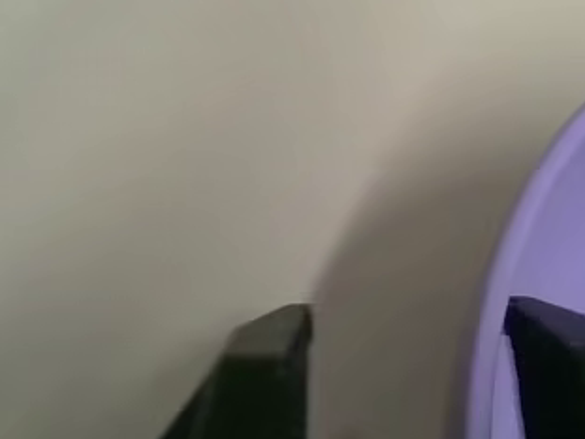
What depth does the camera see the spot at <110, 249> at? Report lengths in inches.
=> Approx. 5.2 inches
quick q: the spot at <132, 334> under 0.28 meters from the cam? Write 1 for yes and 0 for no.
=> 1
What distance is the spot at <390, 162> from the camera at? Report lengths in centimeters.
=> Approx. 14.3 centimeters
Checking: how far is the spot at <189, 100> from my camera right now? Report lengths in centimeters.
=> Approx. 14.6 centimeters
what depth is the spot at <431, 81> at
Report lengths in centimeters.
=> Approx. 15.2 centimeters
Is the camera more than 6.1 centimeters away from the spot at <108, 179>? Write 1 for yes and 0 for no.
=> 1
